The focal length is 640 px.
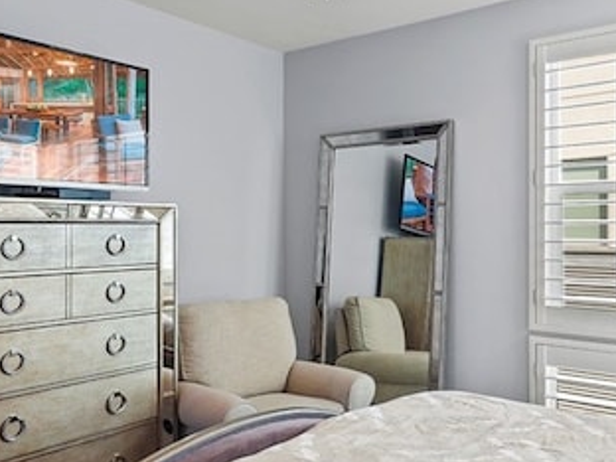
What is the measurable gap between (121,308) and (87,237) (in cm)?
36

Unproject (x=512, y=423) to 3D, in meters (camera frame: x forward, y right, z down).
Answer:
(1.93, 0.63, 0.60)

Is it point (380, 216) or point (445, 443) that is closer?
point (445, 443)

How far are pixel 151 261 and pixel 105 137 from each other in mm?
624

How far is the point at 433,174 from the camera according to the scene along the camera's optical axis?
11.8 feet

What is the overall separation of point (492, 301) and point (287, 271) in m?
1.50

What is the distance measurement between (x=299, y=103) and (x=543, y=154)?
69.0 inches

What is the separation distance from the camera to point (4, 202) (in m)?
2.56

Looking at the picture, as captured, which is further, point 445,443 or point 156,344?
point 156,344

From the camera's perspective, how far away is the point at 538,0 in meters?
3.27

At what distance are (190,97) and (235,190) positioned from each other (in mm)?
624

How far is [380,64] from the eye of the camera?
12.9 feet

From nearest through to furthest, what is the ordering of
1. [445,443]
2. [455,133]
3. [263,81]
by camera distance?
[445,443] → [455,133] → [263,81]

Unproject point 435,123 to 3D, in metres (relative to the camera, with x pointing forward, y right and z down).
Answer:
(3.62, 0.73, -0.60)

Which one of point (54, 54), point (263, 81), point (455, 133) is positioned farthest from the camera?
point (263, 81)

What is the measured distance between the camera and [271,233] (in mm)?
4318

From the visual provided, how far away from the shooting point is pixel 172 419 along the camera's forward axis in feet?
10.3

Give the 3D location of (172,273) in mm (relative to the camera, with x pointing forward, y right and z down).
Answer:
(3180, -650, 210)

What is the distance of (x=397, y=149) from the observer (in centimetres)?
380

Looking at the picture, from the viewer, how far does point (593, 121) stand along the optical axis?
3.09 meters

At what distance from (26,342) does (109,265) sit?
0.48m

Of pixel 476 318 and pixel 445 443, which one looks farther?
pixel 476 318

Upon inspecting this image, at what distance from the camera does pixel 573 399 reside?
3096 millimetres
